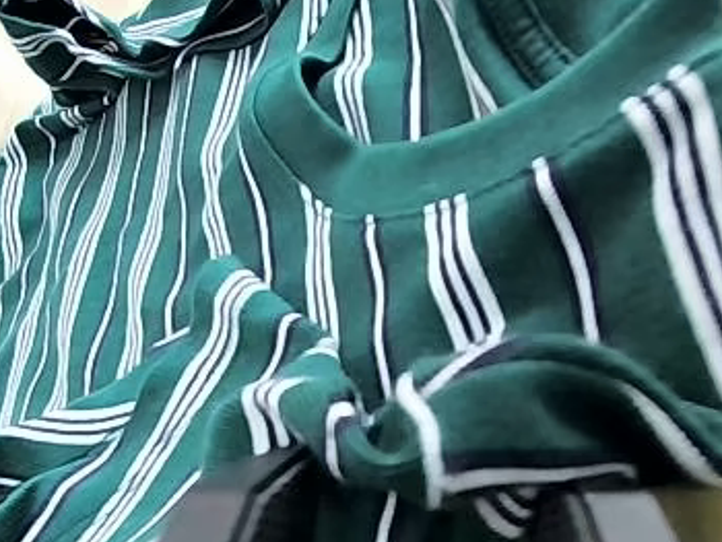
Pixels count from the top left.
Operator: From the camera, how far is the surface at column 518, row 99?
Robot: I'd estimate 0.129 metres.
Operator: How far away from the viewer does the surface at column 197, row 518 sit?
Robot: It's 0.069 metres away.
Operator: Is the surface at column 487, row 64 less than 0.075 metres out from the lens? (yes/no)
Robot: No.
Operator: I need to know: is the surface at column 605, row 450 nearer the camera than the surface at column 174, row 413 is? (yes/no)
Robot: Yes.
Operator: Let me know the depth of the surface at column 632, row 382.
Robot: Estimated at 0.073 metres.
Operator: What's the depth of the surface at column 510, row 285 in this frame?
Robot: I'd estimate 0.102 metres.
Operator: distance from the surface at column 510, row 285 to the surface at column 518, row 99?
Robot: 0.045 metres
